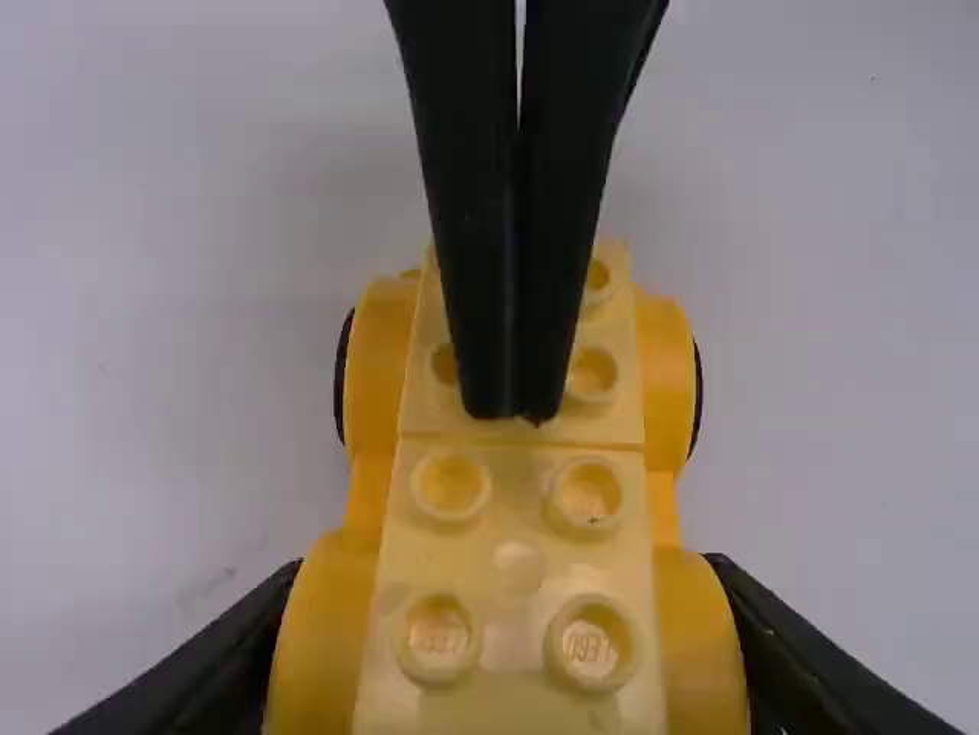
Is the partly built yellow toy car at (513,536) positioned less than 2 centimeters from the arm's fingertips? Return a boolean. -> false
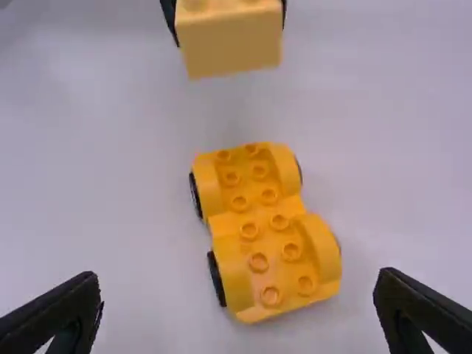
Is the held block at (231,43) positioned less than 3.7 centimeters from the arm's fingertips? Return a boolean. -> false
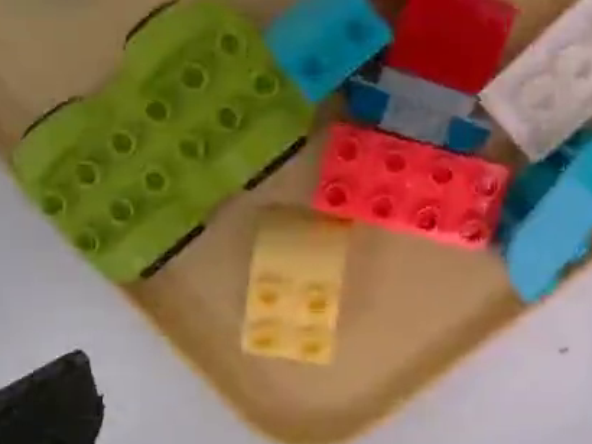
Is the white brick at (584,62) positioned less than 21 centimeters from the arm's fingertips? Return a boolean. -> true
